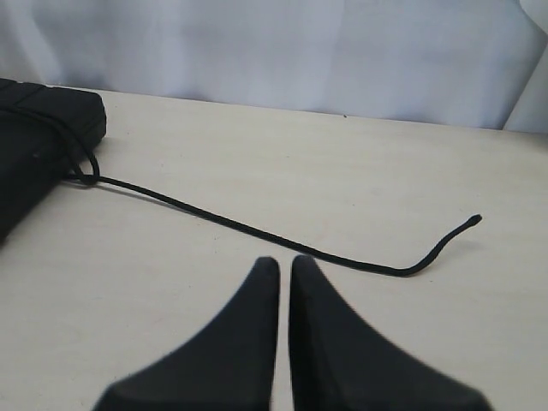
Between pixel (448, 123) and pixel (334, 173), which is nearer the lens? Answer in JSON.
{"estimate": "pixel (334, 173)"}
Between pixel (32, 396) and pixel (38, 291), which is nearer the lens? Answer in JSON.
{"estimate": "pixel (32, 396)"}
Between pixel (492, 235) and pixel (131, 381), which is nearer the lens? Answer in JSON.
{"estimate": "pixel (131, 381)"}
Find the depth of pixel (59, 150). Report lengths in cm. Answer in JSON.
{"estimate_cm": 43.5}
